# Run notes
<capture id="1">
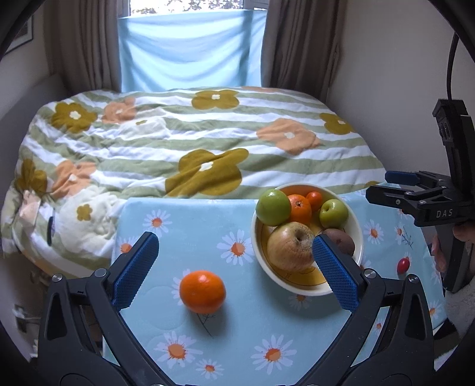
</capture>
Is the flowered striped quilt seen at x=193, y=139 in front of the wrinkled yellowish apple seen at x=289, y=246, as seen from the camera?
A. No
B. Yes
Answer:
A. No
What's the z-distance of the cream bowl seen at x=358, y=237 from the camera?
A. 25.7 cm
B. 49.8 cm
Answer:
A. 25.7 cm
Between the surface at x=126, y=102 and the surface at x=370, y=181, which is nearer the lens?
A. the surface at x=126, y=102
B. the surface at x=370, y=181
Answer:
B. the surface at x=370, y=181
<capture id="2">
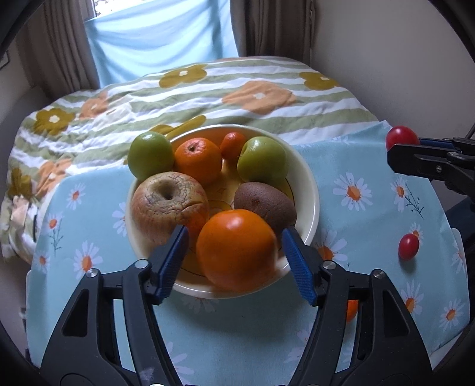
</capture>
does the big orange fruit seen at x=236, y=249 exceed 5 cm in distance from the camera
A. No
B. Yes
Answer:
B. Yes
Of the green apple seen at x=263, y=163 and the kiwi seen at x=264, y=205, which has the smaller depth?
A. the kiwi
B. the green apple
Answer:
A. the kiwi
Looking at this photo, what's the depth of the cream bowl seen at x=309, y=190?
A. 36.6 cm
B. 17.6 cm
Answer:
B. 17.6 cm
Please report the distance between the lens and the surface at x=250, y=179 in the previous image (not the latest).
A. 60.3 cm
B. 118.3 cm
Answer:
A. 60.3 cm
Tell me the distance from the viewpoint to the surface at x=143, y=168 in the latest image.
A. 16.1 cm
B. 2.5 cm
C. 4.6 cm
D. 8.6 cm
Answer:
A. 16.1 cm
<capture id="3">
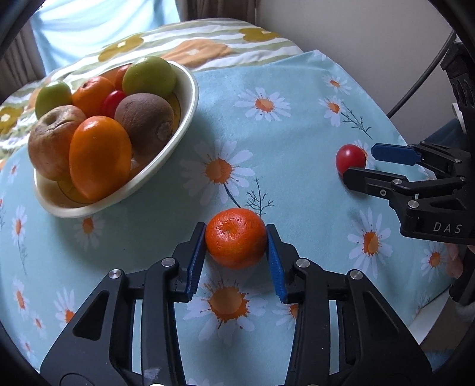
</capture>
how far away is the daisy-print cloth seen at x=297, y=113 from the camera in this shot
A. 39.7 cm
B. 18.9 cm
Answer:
B. 18.9 cm
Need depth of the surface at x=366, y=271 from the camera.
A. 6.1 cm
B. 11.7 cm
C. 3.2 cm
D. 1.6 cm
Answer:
B. 11.7 cm
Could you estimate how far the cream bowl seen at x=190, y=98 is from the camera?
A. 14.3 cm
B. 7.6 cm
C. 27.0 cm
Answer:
A. 14.3 cm
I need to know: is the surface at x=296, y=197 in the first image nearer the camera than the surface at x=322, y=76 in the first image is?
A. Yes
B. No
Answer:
A. Yes
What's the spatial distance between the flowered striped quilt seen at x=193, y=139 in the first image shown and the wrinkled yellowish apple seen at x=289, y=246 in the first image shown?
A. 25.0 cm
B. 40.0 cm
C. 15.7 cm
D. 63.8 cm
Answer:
D. 63.8 cm
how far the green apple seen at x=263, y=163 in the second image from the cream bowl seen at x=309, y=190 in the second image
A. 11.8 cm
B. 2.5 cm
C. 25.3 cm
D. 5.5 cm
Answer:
D. 5.5 cm
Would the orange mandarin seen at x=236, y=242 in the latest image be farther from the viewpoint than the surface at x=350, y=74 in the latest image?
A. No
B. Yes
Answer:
A. No
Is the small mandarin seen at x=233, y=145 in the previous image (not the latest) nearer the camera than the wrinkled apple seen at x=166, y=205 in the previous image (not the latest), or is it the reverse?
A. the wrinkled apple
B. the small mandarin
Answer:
A. the wrinkled apple
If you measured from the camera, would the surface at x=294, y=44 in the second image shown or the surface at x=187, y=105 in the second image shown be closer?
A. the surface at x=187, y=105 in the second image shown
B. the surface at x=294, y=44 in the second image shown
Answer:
A. the surface at x=187, y=105 in the second image shown
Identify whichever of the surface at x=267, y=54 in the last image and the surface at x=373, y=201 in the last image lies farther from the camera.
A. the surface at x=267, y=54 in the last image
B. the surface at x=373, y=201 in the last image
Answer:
A. the surface at x=267, y=54 in the last image
